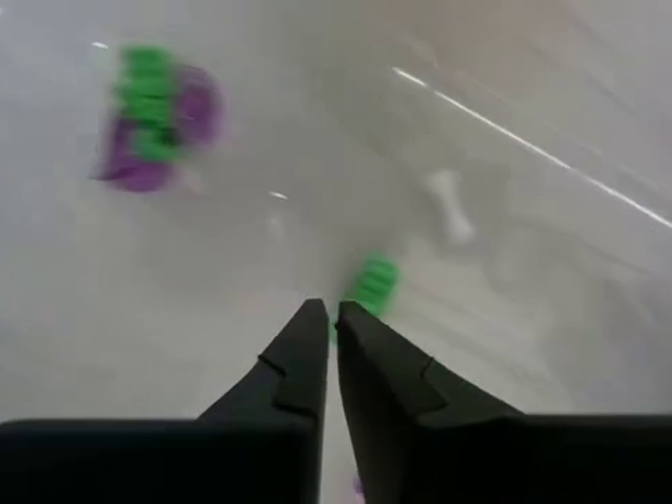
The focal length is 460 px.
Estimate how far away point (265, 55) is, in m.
0.142
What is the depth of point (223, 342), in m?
0.172
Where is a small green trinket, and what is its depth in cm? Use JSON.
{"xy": [377, 284], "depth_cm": 15.8}
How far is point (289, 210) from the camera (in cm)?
15.5
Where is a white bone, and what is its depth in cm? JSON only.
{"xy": [451, 206], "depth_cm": 15.0}
